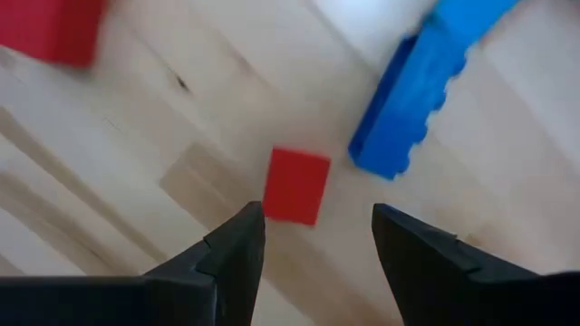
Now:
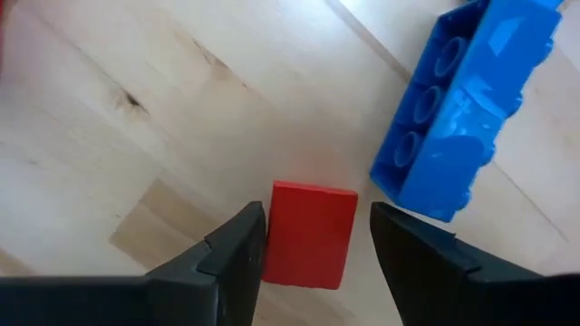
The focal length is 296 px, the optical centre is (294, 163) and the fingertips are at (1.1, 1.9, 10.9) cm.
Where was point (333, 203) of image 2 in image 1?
[314, 162]
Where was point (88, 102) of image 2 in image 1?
[151, 82]
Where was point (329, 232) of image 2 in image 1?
[310, 185]
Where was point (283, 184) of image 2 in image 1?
[281, 147]
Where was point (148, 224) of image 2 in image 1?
[186, 173]
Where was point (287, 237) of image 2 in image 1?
[282, 184]
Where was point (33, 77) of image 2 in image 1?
[116, 63]
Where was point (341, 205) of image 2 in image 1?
[319, 164]
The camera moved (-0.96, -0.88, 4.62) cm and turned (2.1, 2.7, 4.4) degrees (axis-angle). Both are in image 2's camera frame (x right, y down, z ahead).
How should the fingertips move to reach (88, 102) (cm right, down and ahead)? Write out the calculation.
Match in image 1: (151, 82)
Lens distortion: small
With the camera's turn undone = (151, 82) rotated by (-2.1, -2.7, -4.4) degrees = (129, 104)
Shift in x = 129 - 88 = 41 px
Pixels from centre = 129 - 294 = -165 px
Depth = (focal length × move right - pixels from centre × move ahead) / shift = (296 × (-0.96) - (-165) × 4.62) / 41 = (-284.16 - (-762.3)) / 41 = 478.14 / 41 = 11.7 cm
Right of the camera ≈ -8.3 cm
Down from the camera ≈ -2.5 cm
From the fingertips = (right, down, depth) - fingertips = (-8.3, -2.5, 11.7) - (1.1, 1.9, 10.9) = (-9.4, -4.4, 0.8) cm
Between the fingers? no
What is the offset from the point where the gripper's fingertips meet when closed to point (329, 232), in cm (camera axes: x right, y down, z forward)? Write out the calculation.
Match in image 1: (310, 185)
Lens distortion: small
With the camera's turn undone = (310, 185) rotated by (-2.1, -2.7, -4.4) degrees = (298, 195)
Shift in y = 195 - 232 = -37 px
Pixels from centre = 195 - 163 = 32 px
Depth = (focal length × move down - pixels from centre × move ahead) / shift = (296 × (-0.88) - 32 × 4.62) / (-37) = (-260.48 - 147.84) / (-37) = -408.32 / (-37) = 11.0 cm
Right of the camera = (x - centre x) × depth / focal length = (329 - 294) × 11.0 / 296 = 1.3 cm
Down from the camera = (y - centre y) × depth / focal length = (232 - 163) × 11.0 / 296 = 2.6 cm
From the fingertips = (right, down, depth) - fingertips = (1.3, 2.6, 11.0) - (1.1, 1.9, 10.9) = (0.2, 0.7, 0.1) cm
Between the fingers? yes
